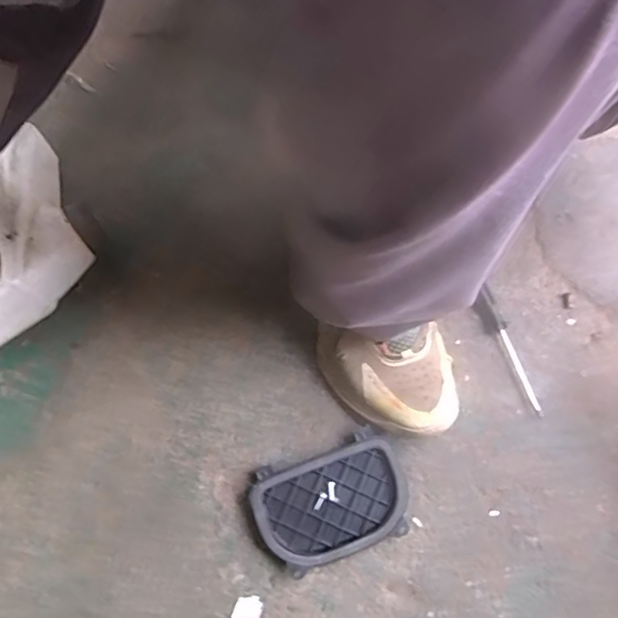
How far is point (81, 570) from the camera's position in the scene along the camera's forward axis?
20.93 inches

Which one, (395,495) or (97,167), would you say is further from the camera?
(97,167)

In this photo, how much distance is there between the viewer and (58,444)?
553 millimetres

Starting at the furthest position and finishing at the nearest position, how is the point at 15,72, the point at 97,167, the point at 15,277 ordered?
the point at 97,167 > the point at 15,277 > the point at 15,72

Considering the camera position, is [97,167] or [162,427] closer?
[162,427]

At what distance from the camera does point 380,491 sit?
54.4 cm

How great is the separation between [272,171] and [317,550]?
39.6 cm

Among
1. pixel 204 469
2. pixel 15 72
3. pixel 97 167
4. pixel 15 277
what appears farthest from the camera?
pixel 97 167

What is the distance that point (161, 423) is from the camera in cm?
56.8

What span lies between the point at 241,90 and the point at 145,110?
11.3 cm

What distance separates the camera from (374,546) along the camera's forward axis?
54.2 centimetres

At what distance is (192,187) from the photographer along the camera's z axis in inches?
25.15

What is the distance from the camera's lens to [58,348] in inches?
22.87

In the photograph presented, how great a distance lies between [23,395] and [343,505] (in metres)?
0.34

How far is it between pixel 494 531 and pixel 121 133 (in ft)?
1.92

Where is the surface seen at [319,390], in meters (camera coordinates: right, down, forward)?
(0.011, 0.084, 0.574)

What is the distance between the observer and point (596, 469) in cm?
56.9

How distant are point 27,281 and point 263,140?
290 mm

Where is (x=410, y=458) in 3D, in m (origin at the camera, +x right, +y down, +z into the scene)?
(0.103, 0.151, 0.565)

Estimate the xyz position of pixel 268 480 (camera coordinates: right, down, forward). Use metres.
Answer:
(-0.039, 0.165, 0.536)

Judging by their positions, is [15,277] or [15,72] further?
[15,277]

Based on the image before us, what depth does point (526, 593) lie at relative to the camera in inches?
21.04

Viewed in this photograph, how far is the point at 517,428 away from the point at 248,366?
0.930 feet
